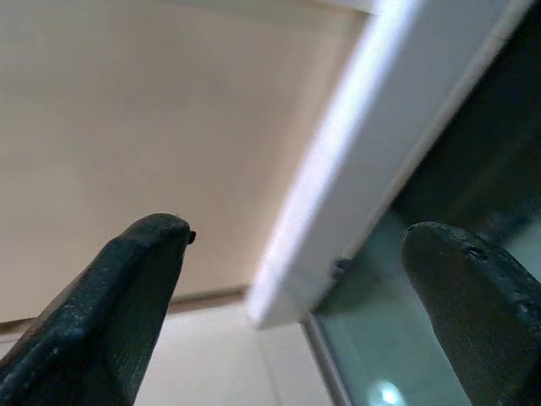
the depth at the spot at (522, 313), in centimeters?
Somewhere near 6.2 cm.
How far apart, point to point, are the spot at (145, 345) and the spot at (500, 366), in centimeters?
They're about 7.4 cm apart.
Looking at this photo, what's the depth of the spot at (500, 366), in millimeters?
Depth: 67 mm.
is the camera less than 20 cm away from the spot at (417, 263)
yes
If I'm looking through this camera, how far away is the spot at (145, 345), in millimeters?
Approximately 76 mm.
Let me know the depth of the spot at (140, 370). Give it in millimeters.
76 mm, roughly.
